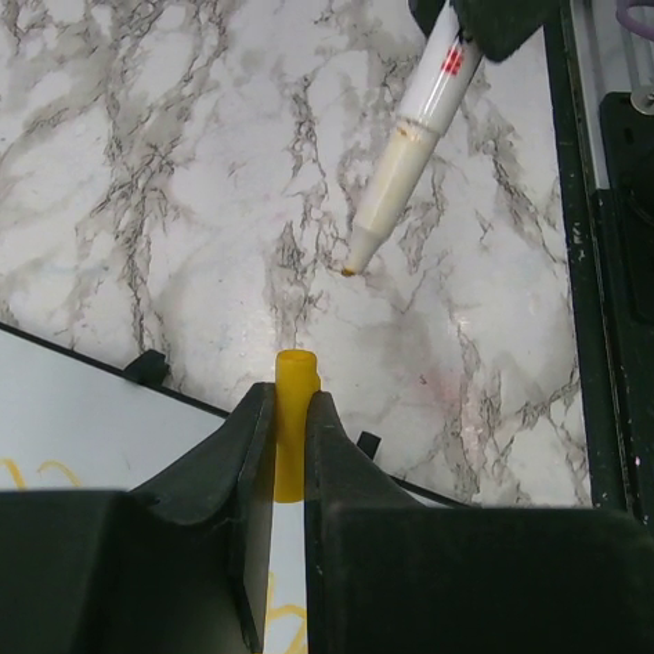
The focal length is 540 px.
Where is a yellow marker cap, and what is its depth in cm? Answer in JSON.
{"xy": [295, 415], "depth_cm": 14.1}
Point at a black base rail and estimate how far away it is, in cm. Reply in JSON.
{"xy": [645, 346], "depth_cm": 37.4}
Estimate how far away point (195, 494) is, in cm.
7.9
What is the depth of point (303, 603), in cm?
25.9
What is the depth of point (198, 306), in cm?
39.1
